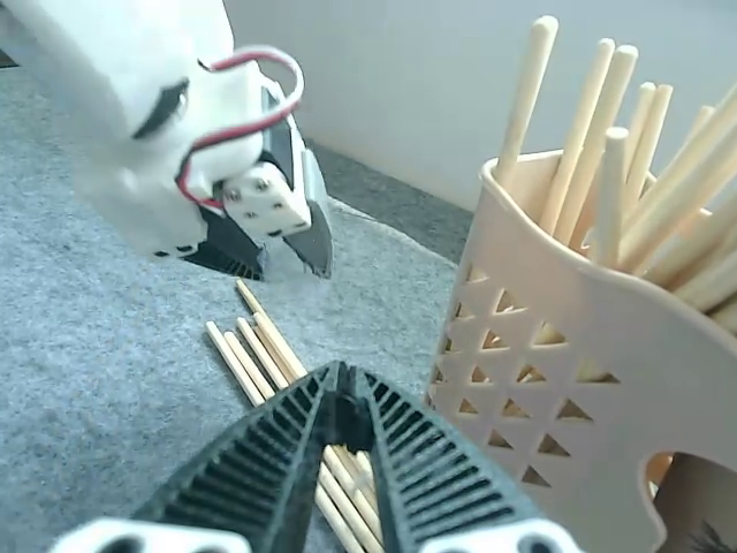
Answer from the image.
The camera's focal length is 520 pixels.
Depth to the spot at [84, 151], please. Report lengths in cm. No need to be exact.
16
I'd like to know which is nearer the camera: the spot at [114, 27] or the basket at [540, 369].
spot at [114, 27]
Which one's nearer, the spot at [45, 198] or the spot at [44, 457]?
spot at [44, 457]
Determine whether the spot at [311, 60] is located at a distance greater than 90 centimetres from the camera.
No
